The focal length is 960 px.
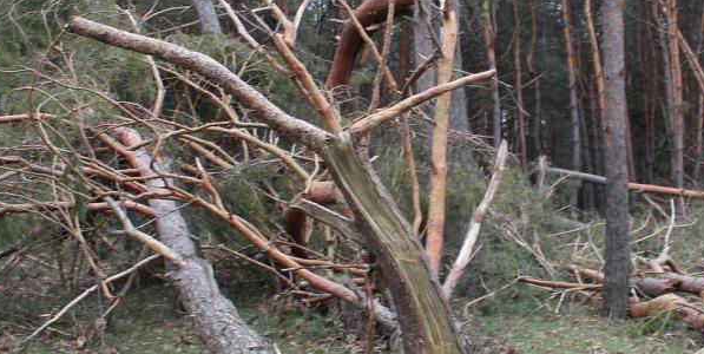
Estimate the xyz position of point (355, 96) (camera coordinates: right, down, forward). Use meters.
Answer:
(0.03, -0.64, 7.63)

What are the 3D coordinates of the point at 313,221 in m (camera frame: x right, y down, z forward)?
(-0.30, 0.35, 7.71)

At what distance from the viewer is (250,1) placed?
13603mm

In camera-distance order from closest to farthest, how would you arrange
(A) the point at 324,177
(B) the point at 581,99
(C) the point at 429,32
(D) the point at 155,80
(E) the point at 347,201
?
(E) the point at 347,201, (C) the point at 429,32, (A) the point at 324,177, (D) the point at 155,80, (B) the point at 581,99

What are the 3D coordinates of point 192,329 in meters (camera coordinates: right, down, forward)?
(-1.25, 1.20, 7.79)

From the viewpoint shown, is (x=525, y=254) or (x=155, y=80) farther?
(x=525, y=254)

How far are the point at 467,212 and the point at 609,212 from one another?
165 centimetres

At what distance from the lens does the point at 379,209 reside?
12.0ft

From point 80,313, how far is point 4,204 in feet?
3.97

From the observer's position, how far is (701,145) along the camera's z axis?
20563 millimetres

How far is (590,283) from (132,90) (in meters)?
4.90

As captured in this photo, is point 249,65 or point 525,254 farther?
point 525,254

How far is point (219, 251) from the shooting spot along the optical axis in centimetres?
790

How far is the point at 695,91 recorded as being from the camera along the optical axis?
79.7 ft

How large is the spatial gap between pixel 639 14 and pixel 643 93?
211 centimetres

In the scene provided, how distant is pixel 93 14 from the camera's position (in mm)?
7643

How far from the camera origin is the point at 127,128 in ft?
25.1

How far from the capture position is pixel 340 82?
20.9ft

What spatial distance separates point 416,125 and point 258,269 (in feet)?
6.96

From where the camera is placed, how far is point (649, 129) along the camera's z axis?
79.0ft

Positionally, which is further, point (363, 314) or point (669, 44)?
point (669, 44)

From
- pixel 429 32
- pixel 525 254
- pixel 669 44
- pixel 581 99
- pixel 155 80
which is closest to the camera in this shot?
pixel 429 32

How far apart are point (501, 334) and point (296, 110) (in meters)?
2.53
